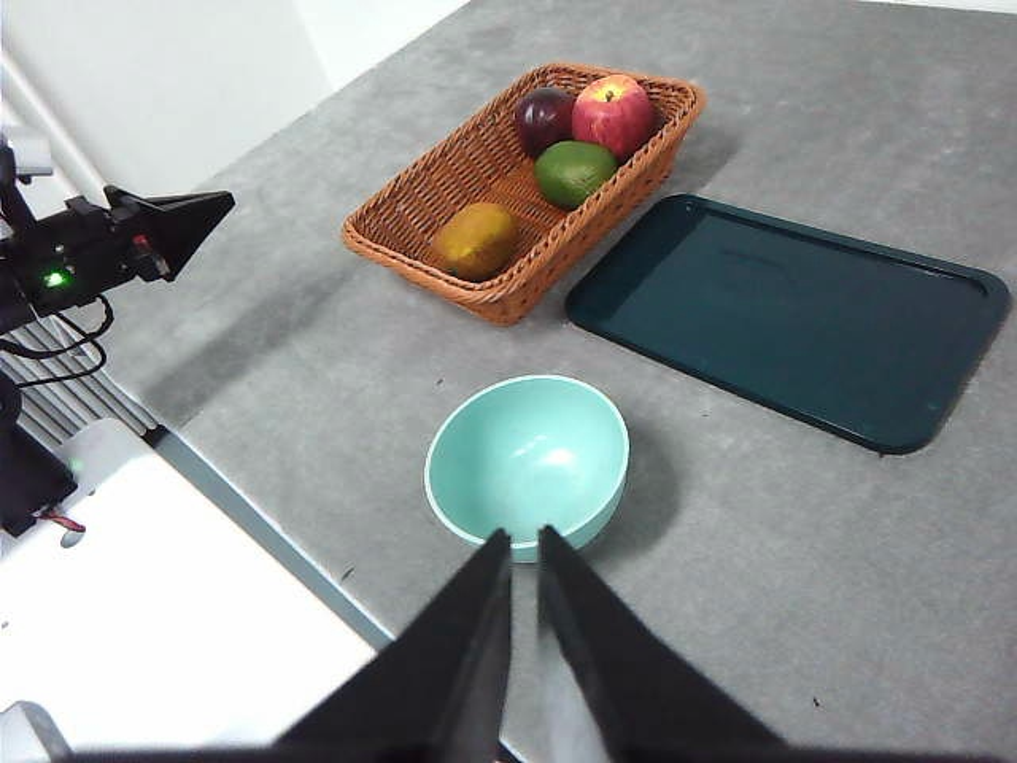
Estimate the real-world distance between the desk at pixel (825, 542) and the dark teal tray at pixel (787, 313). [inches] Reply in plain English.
Approximately 7 inches.
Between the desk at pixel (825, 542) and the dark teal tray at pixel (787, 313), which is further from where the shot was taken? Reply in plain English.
The dark teal tray sits farther back.
